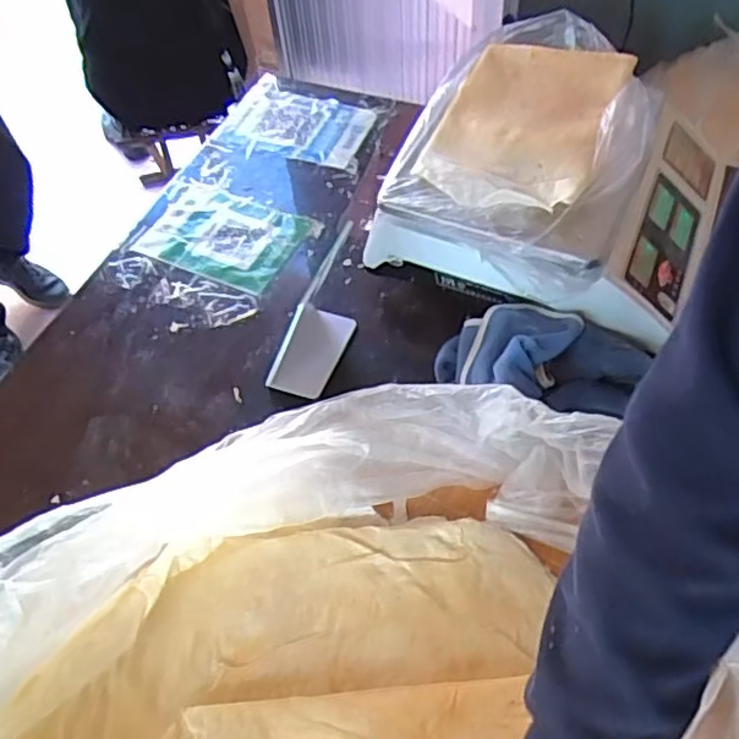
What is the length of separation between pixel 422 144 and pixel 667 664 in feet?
1.851

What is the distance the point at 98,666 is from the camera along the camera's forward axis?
52.4cm

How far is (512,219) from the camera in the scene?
0.669m

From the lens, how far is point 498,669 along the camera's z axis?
0.518m

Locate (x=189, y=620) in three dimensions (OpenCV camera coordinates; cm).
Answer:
(-14.2, 19.9, 55.5)

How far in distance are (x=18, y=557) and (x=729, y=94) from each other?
123.2cm

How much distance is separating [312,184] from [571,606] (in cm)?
66.9

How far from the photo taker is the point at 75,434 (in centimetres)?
69.7

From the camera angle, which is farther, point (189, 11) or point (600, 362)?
point (189, 11)

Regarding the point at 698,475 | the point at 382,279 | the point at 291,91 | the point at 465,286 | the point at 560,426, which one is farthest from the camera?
the point at 291,91

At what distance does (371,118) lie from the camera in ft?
3.256

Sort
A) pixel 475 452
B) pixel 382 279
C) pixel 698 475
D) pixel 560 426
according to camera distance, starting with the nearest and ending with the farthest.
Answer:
pixel 698 475
pixel 560 426
pixel 475 452
pixel 382 279

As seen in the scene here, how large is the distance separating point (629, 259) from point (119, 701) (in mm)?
572

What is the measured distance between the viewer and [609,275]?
2.114ft

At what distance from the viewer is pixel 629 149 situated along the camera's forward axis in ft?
2.281

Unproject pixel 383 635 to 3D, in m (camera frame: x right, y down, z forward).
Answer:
(0.012, 0.213, 0.550)

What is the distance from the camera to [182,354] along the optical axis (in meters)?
0.752

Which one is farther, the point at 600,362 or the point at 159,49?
the point at 159,49

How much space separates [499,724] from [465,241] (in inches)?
16.63

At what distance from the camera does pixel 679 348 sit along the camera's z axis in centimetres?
31.3

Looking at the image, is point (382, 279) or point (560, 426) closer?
point (560, 426)

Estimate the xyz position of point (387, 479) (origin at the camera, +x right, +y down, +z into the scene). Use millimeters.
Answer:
(16, 92, 581)

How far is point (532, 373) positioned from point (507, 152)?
0.240m
